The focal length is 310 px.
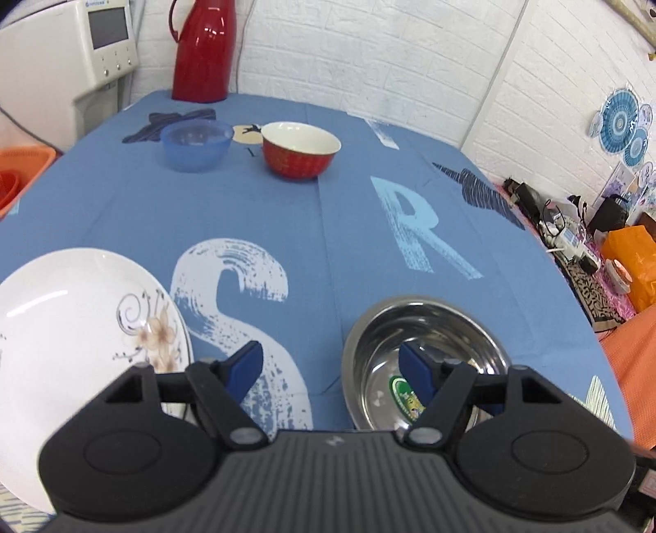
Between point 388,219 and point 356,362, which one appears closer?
point 356,362

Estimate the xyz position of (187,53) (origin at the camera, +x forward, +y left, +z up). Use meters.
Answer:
(0.468, 0.324, 0.470)

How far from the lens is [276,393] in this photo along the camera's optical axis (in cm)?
19.8

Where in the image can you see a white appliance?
[62, 62]

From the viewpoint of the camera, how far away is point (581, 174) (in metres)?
0.928

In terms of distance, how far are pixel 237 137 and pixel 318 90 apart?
0.355 metres

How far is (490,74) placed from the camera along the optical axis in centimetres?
66.4

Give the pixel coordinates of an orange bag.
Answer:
[632, 254]

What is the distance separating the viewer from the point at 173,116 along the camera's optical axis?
469 millimetres

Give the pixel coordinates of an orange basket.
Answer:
(21, 172)

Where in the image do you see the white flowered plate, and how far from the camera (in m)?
[82, 328], 0.156 m

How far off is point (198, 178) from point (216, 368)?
0.317 meters

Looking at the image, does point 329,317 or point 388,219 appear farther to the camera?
point 388,219

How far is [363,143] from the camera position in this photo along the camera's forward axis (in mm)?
579

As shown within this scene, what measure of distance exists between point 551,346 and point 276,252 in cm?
35.5

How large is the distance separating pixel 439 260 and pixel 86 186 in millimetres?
460

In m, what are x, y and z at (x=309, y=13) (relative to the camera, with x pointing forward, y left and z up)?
(0.529, 0.068, 0.616)

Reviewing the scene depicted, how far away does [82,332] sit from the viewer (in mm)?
154

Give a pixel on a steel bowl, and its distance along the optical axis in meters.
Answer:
[443, 329], 0.241 meters

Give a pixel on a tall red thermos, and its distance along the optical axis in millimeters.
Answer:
(204,49), 475 millimeters

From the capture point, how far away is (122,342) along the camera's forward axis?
0.162 metres

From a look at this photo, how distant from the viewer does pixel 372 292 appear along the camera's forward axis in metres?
0.292

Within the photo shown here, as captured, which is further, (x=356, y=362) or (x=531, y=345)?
(x=531, y=345)
